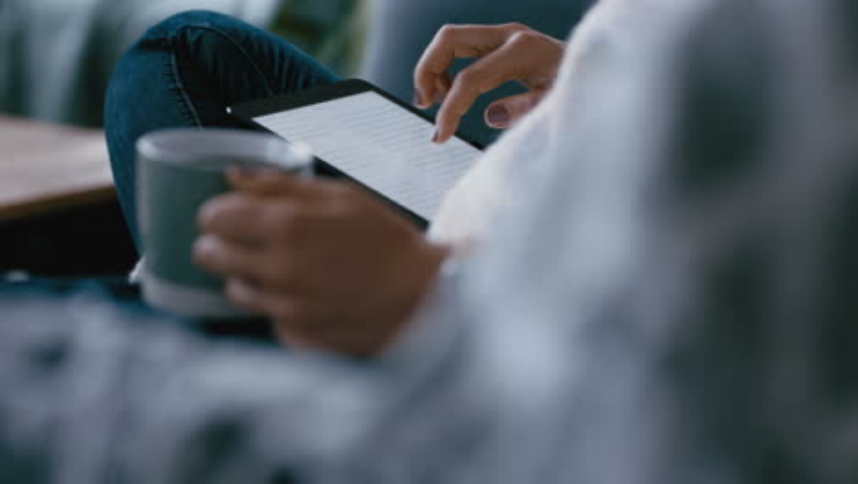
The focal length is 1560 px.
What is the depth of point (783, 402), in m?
0.707
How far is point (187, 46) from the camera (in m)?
1.242
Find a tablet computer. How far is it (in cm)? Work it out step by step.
Pixel: (369, 142)
Endpoints: (230, 107), (459, 178)
Size in the image = sqrt((459 - 230)^2 + (178 - 107)^2) = 240 px
Physical size ≈ 16.6 cm
Distance = focal length * physical size / size in the image = 1560 * 16.6 / 240 = 107.9 cm
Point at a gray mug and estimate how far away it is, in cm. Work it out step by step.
Pixel: (180, 202)
Endpoints: (156, 307), (224, 131)
Size in the image = sqrt((224 - 156)^2 + (307 - 131)^2) = 189 px
Physical size ≈ 9.7 cm
Distance = focal length * physical size / size in the image = 1560 * 9.7 / 189 = 80.1 cm
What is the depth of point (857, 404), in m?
0.712
